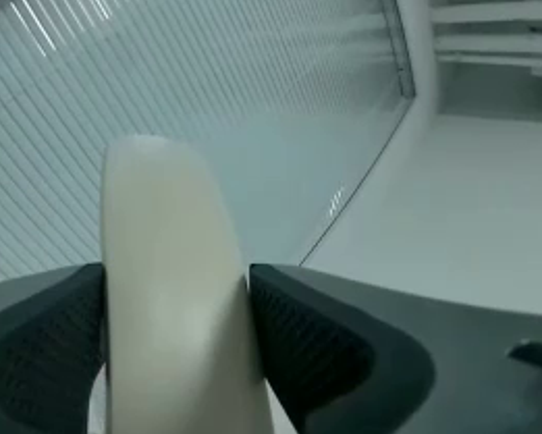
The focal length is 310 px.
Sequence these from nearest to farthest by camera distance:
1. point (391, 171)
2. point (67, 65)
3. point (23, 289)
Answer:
point (23, 289)
point (67, 65)
point (391, 171)

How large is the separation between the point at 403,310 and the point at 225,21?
2.434 feet

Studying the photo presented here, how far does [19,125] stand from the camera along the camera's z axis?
0.413m

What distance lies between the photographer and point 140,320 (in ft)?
0.287

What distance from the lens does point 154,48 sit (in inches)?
21.15

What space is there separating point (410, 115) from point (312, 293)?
1592 mm

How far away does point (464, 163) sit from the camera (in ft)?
4.702

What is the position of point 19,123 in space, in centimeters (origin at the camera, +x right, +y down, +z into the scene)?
(-43.0, -13.8, 41.2)

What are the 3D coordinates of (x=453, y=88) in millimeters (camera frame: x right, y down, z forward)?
(1162, -702, 1795)

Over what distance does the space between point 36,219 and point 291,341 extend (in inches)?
23.70

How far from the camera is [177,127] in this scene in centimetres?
64.6

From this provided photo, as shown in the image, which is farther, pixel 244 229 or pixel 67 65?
pixel 244 229

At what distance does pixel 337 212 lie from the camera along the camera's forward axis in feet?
4.149

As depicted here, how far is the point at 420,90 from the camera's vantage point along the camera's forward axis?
1.484 metres

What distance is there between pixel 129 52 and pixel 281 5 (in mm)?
473

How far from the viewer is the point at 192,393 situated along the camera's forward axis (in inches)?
3.44

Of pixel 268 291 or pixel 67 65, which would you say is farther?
pixel 67 65

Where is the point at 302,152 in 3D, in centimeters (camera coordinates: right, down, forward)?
(10.1, -19.5, 98.7)

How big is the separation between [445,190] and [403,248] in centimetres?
35.1

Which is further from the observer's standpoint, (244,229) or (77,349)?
(244,229)

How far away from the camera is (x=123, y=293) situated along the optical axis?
0.089m

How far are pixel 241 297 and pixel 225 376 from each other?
0.084ft

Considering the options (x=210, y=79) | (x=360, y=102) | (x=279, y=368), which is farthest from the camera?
(x=360, y=102)
